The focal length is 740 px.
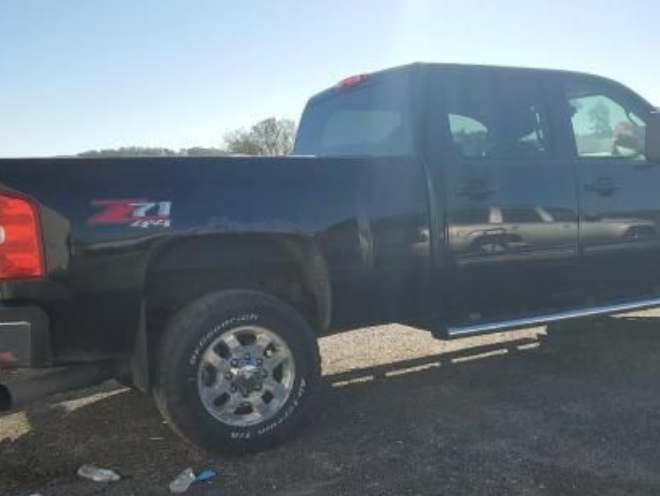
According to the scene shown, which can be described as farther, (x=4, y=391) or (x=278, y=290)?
(x=278, y=290)

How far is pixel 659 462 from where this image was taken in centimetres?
353

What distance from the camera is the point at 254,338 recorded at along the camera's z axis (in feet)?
13.2

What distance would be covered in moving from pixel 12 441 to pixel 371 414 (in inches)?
85.4

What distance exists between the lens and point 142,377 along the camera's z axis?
3.85 metres

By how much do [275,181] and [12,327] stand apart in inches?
57.6

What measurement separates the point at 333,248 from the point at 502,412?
151 cm

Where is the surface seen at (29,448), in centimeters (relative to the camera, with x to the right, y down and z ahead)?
(-174, 117, 437)

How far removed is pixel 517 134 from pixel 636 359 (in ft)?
6.90

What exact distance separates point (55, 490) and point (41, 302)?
3.11ft

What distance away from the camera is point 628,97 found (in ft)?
18.1

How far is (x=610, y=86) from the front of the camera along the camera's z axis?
545cm

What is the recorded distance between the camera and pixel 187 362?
3.81 metres

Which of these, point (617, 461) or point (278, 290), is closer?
point (617, 461)

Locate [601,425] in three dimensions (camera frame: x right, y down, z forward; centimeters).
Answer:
(157, 103, 414)

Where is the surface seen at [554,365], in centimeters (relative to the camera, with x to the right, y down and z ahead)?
(173, 91, 555)

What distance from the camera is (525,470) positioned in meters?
3.55

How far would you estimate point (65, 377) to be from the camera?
3.76 metres

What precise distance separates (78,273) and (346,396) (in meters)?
2.17

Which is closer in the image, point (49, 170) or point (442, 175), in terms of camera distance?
point (49, 170)

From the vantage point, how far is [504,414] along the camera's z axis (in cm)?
446
